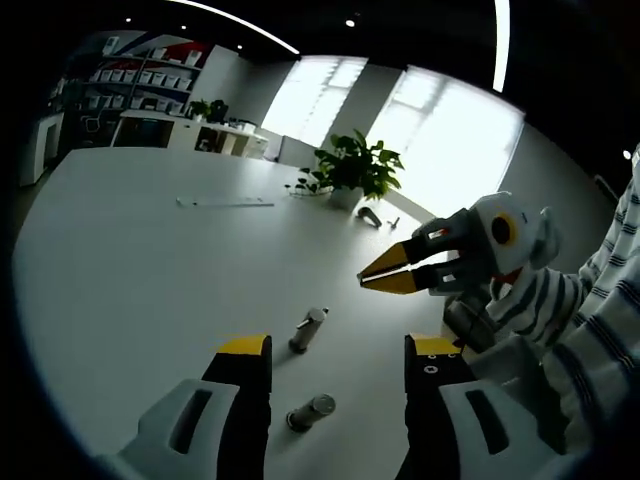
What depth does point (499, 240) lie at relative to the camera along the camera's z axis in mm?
141

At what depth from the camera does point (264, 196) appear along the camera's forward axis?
25.14 inches

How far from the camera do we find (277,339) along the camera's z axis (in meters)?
0.237

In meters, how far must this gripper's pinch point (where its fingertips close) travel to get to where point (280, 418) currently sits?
0.127

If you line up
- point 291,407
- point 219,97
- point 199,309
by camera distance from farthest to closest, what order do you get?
point 219,97
point 199,309
point 291,407

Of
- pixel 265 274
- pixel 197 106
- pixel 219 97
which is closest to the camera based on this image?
pixel 265 274

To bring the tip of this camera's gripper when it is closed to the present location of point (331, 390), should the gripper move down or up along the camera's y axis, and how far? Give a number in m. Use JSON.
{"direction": "down", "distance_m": 0.109}

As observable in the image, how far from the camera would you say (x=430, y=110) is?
81.50 inches

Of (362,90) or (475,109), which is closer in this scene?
(475,109)

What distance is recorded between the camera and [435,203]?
7.371 feet

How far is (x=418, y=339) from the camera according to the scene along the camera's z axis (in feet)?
0.318

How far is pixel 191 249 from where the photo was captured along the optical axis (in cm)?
28.9

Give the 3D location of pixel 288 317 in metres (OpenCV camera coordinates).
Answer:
(-0.064, 0.100, 0.278)

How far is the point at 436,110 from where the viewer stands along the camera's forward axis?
2033 mm

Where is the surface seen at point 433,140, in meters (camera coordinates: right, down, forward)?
(1.192, -1.259, 2.136)

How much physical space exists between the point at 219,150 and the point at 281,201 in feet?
11.330

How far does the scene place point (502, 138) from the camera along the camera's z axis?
5.443 feet

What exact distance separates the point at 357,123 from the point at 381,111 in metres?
0.379

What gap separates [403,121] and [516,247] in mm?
2779

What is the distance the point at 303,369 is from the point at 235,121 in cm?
393.9

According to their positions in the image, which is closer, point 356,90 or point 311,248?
point 311,248

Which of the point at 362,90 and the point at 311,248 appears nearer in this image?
the point at 311,248

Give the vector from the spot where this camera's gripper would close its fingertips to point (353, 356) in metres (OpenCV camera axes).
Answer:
(0.023, 0.095, 0.149)

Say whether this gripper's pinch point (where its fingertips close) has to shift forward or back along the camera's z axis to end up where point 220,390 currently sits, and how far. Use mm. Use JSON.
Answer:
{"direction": "back", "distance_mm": 61}

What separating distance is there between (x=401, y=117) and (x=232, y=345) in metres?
2.926

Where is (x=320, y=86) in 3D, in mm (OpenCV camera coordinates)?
(-240, -2741, 2922)

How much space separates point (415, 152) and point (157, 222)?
2.624 metres
